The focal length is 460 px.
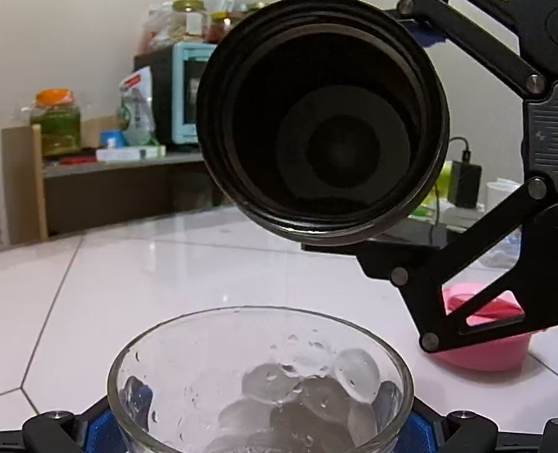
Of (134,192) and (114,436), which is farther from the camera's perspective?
(134,192)

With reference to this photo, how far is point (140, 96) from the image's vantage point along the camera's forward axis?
3.897ft

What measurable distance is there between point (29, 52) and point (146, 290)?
3.573ft

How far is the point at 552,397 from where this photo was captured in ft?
0.775

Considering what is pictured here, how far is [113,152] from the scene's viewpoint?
107.4cm

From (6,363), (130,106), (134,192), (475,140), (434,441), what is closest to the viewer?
(434,441)

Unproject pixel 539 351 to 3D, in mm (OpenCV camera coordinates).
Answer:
(192, 86, 292)

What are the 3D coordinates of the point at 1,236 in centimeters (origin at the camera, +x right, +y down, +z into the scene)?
(-72.2, 1.0, 106.0)

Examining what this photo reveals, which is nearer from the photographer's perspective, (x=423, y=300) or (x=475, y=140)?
(x=423, y=300)

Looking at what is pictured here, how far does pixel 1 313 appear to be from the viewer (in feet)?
1.103

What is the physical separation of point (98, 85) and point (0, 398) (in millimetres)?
1256

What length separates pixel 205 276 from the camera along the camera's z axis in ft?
1.441

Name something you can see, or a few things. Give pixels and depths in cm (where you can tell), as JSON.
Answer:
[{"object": "bottle", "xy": [323, 120]}, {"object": "clear glass bowl", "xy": [258, 416]}, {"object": "pink cap", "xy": [486, 348]}, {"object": "shelf", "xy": [110, 166], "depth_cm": 103.8}]

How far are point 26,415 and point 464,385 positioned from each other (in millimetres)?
256

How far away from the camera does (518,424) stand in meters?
0.213

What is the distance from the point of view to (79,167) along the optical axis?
99.4cm

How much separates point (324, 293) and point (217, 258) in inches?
5.66

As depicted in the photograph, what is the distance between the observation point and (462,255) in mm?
137
